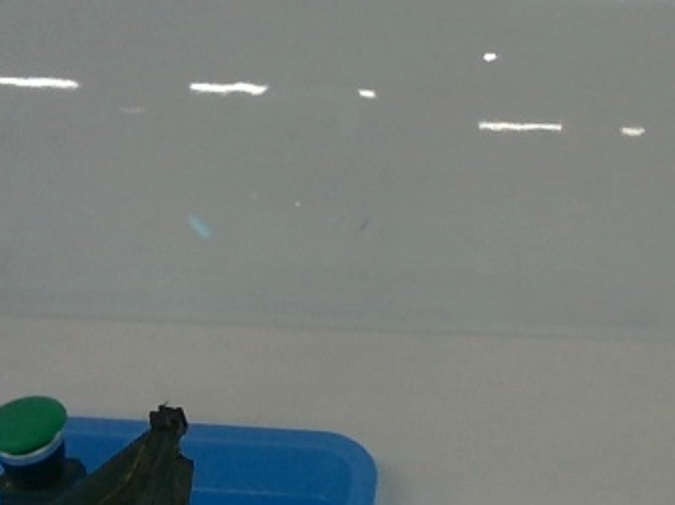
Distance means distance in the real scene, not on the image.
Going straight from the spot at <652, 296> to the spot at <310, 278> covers 26.1 centimeters.
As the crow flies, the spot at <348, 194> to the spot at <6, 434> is 29.4 centimeters.
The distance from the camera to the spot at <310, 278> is 62.1 centimeters.
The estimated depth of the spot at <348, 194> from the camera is 60.2 centimeters.
